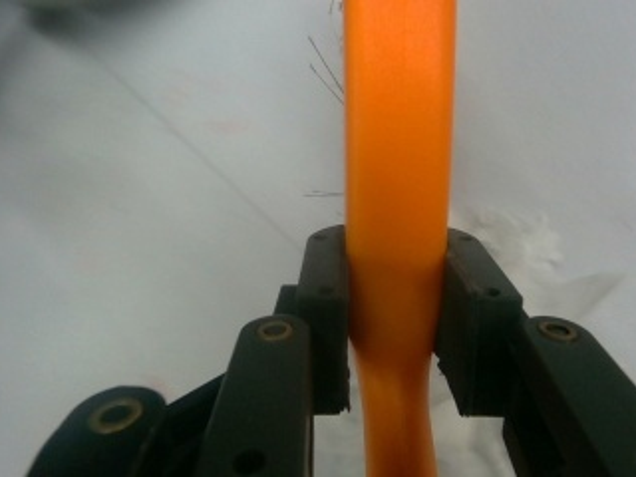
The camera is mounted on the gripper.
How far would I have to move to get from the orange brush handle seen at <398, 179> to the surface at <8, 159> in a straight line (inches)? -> ~10.4 inches
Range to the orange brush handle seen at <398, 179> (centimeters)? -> ~8.4 centimeters
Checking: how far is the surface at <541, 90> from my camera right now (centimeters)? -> ~15.9 centimeters
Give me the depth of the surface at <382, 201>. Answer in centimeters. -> ~8.5 centimeters
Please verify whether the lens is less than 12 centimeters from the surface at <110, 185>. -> no
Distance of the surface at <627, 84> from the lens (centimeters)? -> ~14.8 centimeters
